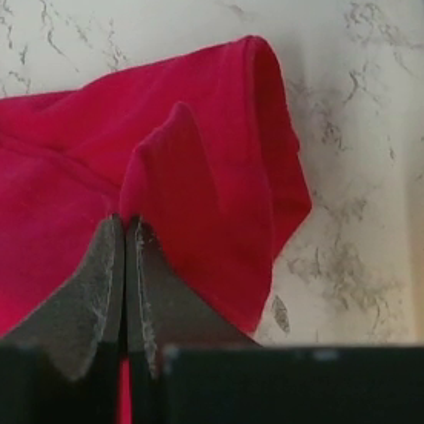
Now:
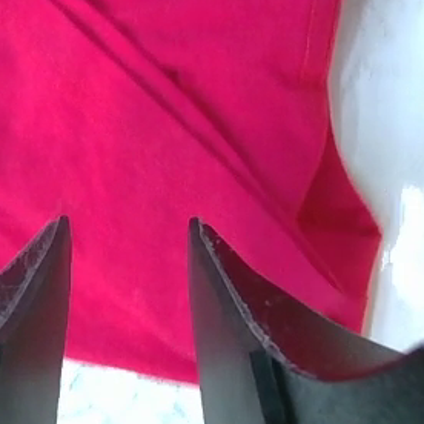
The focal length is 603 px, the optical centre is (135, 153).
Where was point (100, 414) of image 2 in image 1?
out of view
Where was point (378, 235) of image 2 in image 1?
out of view
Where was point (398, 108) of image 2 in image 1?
out of view
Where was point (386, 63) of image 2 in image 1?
hidden
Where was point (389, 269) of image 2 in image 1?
out of view
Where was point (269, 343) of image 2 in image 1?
on the gripper
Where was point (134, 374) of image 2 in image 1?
out of view
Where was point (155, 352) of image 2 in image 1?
out of view
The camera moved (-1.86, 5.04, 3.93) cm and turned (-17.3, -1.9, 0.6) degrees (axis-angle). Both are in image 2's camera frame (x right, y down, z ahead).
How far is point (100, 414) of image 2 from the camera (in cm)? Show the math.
In image 1: out of view, so can't triangulate
Estimated depth ≈ 24.9 cm
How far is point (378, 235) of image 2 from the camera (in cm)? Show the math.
In image 1: out of view, so can't triangulate
Estimated depth ≈ 20.0 cm
